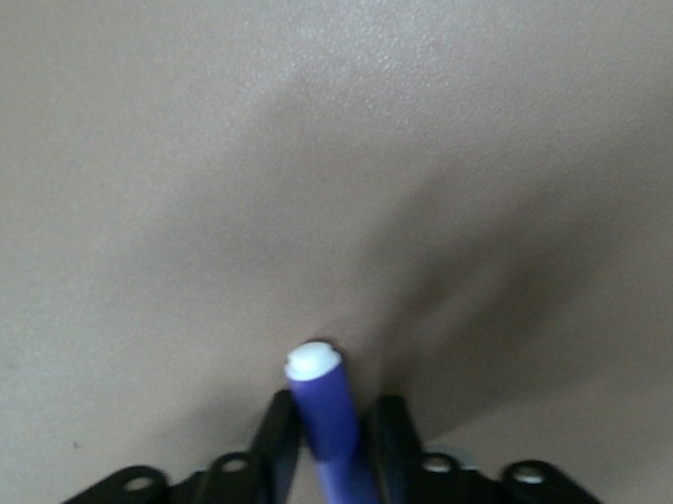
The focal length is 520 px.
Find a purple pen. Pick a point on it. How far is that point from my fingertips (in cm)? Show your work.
Where the fingertips would meet: at (339, 423), depth ≈ 16.4 cm
Purple pen: at (316, 374), depth ≈ 14.1 cm
Forward = object depth - fingertip depth = 14.1 - 16.4 = -2.3 cm
Right of the fingertips ≈ -0.5 cm
Down from the fingertips ≈ -2.2 cm
Total distance = sqrt(forward^2 + right^2 + down^2) = sqrt((-2.3)^2 + (-0.5)^2 + (-2.2)^2) = 3.2 cm
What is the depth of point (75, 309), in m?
0.152
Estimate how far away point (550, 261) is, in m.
0.142
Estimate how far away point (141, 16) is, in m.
0.135
